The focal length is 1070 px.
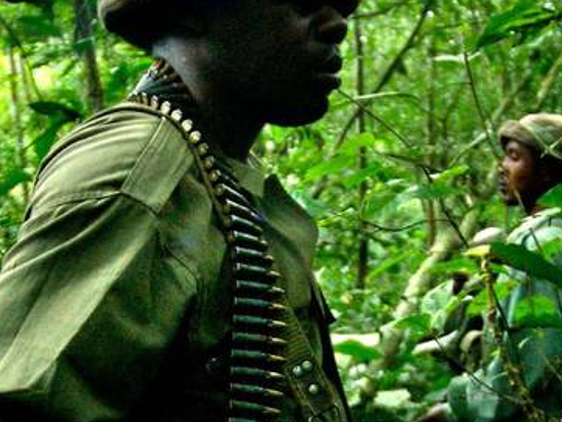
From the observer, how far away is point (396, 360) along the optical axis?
4.94 metres

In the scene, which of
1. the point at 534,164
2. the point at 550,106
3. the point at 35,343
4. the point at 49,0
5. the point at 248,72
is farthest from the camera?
the point at 550,106

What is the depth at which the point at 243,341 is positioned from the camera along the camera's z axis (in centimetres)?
159

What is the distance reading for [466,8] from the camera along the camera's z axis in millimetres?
6584

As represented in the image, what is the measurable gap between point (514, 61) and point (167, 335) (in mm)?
6041

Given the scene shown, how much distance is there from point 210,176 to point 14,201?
4290mm

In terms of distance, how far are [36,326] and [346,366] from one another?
10.4 feet

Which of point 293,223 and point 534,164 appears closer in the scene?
point 293,223

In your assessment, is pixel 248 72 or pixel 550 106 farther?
pixel 550 106

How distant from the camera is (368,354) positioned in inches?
137

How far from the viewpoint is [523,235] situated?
2.61 metres

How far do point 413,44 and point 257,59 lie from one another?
16.1ft

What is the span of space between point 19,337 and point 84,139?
0.39 m

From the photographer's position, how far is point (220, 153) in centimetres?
182

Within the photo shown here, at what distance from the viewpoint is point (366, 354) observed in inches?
137

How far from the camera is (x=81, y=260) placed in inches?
57.4

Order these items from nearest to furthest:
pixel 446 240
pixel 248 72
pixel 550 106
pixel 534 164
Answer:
pixel 248 72, pixel 534 164, pixel 446 240, pixel 550 106

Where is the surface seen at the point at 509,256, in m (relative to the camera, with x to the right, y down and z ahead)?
(0.45, 0.09, 2.09)

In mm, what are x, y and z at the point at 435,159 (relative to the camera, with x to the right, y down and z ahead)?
(968, -320, 6711)

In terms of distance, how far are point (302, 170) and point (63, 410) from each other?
3.09m

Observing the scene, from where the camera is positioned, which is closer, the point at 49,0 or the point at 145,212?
the point at 145,212

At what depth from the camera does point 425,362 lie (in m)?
5.72

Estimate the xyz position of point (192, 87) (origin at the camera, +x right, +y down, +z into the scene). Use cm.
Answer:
(-15, -21, 185)
